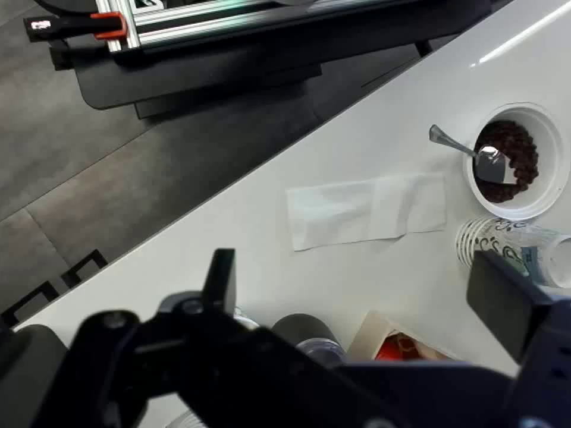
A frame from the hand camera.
Input: At what distance from the camera does pixel x=262, y=183 appear in cm?
Output: 56.7 centimetres
Input: Which has the larger depth value, pixel x=110, y=192 or the mug seen at x=301, y=326?
Output: Pixel x=110, y=192
Input: Who's closer to the camera, pixel x=551, y=224 or pixel x=141, y=34?
Output: Pixel x=141, y=34
Input: please estimate depth for pixel x=25, y=115
(Unit: cm)
Output: 129.1 centimetres
Input: What depth would a depth sensor at the camera report for pixel x=395, y=258 in cm?
Output: 61.4 centimetres
Input: What is the depth value of pixel x=272, y=128 in cm?
Output: 143.2 centimetres
